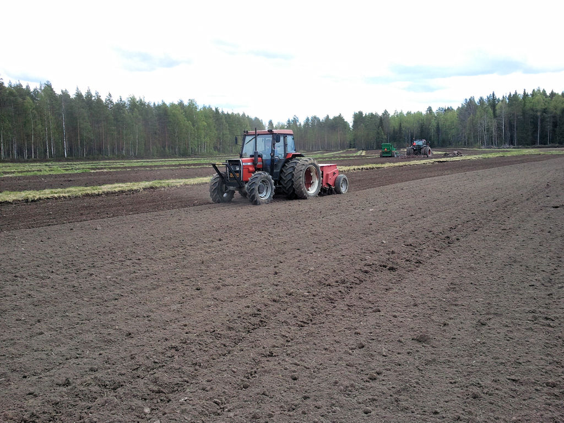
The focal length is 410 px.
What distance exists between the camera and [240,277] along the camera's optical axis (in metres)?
6.20

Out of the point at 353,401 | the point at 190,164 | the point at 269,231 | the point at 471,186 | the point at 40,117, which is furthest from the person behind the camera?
the point at 40,117

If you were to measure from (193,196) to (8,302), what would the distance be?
10.6 meters

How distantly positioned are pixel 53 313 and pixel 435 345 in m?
4.44

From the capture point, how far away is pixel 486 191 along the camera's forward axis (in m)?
14.5

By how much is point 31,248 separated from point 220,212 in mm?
4870

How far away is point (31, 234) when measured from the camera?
9.50 m

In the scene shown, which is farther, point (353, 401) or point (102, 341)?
point (102, 341)

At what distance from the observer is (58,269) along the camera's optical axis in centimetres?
671

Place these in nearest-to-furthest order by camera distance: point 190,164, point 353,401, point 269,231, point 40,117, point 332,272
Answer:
point 353,401 < point 332,272 < point 269,231 < point 190,164 < point 40,117

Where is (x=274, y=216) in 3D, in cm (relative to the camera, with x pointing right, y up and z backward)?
(-20, -14, -1098)

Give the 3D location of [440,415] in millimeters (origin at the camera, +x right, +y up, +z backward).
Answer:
(1221, -1570, -3172)

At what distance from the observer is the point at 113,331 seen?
457 centimetres

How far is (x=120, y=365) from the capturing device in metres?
3.90

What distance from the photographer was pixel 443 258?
7.09 meters

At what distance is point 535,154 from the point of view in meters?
43.5

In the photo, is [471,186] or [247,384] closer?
[247,384]

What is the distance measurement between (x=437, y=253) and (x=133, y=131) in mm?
79546

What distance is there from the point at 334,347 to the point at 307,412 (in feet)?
3.35

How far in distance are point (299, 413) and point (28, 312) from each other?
3784 mm

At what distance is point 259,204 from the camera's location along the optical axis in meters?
13.0

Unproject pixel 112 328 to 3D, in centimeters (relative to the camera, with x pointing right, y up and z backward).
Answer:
(-192, -132, -464)

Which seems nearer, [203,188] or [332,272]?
[332,272]
